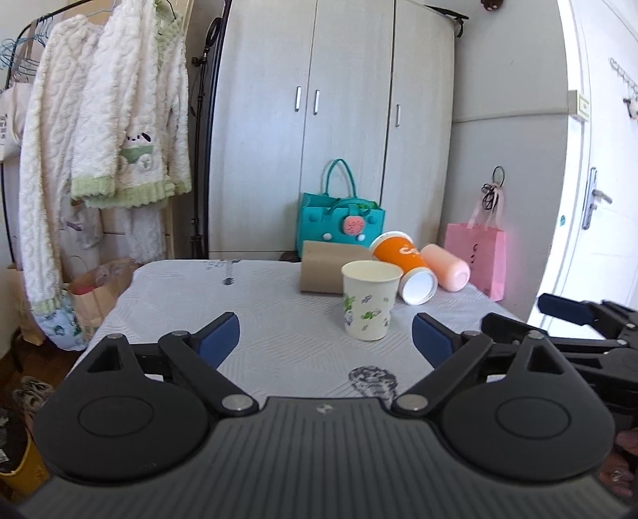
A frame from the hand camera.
distance camera the brown cup located at (331, 268)
Answer:
0.416 m
distance camera the table located at (239, 304)
Answer:
0.383 m
distance camera the teal bag located at (341, 222)
Answer:
0.975 m
distance camera point (547, 133)
Answer:
0.714 m
distance camera the grey wardrobe located at (339, 100)
Answer:
1.047 m
distance camera point (473, 77)
Answer:
1.047 m
distance from the teal bag located at (341, 222) to the pink cup located at (447, 266)?
Answer:
0.526 m
